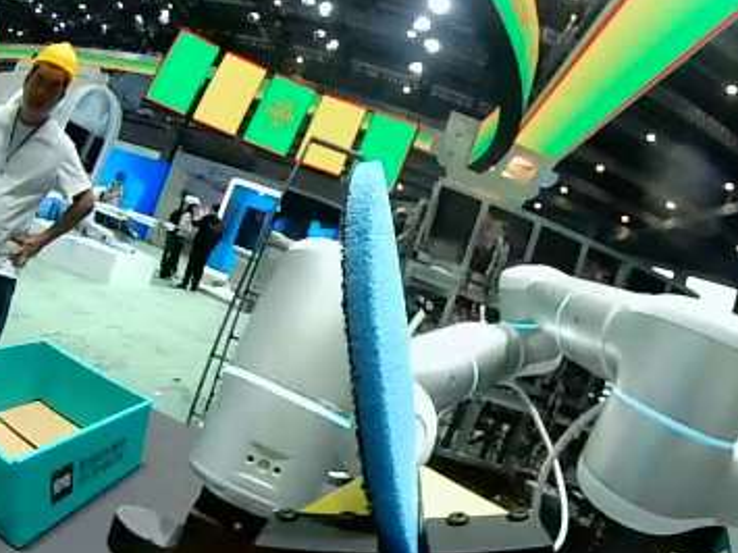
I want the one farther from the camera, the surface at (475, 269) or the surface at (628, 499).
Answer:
surface at (475, 269)
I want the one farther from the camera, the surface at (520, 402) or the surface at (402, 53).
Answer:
surface at (402, 53)
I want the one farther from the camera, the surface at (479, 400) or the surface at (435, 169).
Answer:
surface at (435, 169)
